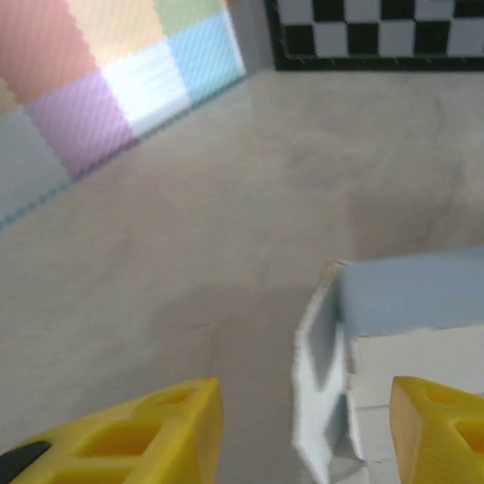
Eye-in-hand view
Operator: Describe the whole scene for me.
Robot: A wrist-camera view looks down at a mottled beige-grey surface, with yellow gripper fingers at the bottom edge. A white box-like object with an upright side flap sits at the lower right. A pastel checked cloth is at the top left and a black and white checkered pattern is at the top right.
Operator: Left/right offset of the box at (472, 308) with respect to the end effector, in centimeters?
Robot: 5.3cm right.
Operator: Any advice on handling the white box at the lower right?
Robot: Grip it gently and avoid bending the thin side flap.
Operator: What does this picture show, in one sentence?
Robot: Yellow gripper fingers over a beige-grey surface with a white cardboard-like box, a pastel checked cloth and a black and white checkered item.
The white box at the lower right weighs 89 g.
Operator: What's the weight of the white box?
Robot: The white box weighs 89 g.
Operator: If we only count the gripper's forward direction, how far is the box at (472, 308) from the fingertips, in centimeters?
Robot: 3.7cm.
